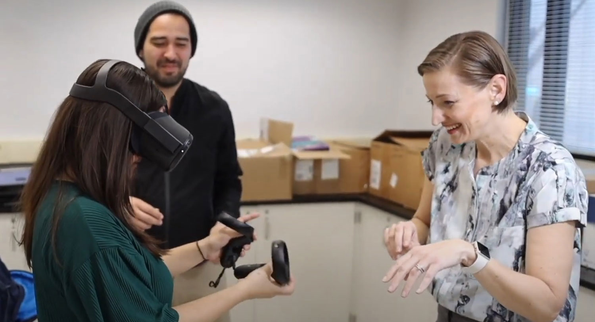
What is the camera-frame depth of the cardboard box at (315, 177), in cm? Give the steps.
Edge pixels: (294, 157), (350, 157)
Physical span across the line of sight ≈ 31.3 cm
Span in pixels = 350 - 294 = 56 px
Focal length ≈ 550 px
Distance from the camera = focal length × physical span / span in pixels = 550 × 31.3 / 56 = 307.4 cm
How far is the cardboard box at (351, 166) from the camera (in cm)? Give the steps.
Edge pixels: (350, 139), (350, 193)
Physical span across the line of sight ≈ 31.1 cm
Span in pixels = 193 - 139 = 54 px
Distance from the camera = focal length × physical span / span in pixels = 550 × 31.1 / 54 = 316.8 cm
